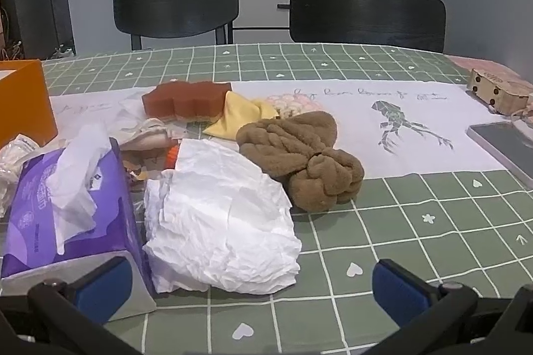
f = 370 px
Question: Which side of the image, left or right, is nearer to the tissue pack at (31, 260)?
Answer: Left

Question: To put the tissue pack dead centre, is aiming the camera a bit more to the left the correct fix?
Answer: Yes

